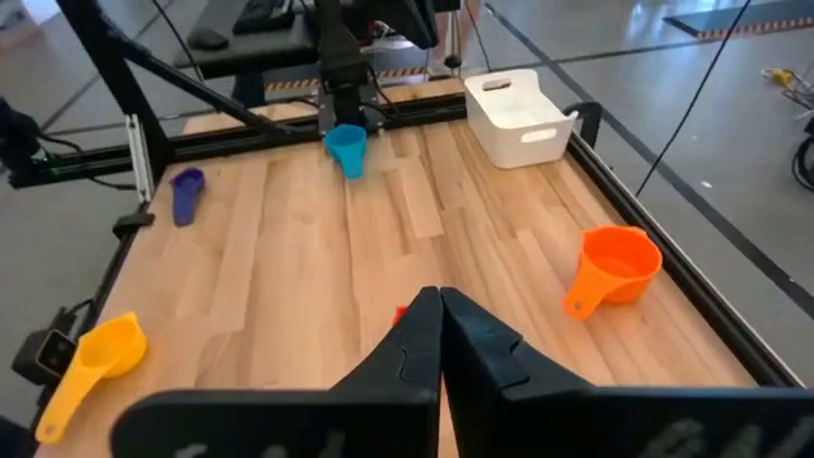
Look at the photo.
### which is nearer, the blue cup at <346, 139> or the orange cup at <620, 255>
The orange cup

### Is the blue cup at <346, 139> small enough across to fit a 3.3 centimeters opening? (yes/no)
No

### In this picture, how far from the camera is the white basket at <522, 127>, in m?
~0.627 meters

